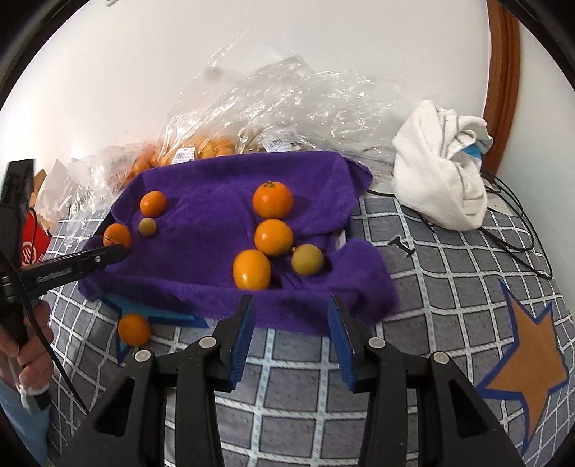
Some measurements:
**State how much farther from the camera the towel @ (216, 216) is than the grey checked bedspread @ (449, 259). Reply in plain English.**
by 6.5 cm

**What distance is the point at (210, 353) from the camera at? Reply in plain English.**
The camera is 6.9 cm from the point at (210, 353).

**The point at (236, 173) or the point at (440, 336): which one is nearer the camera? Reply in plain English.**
Looks like the point at (440, 336).

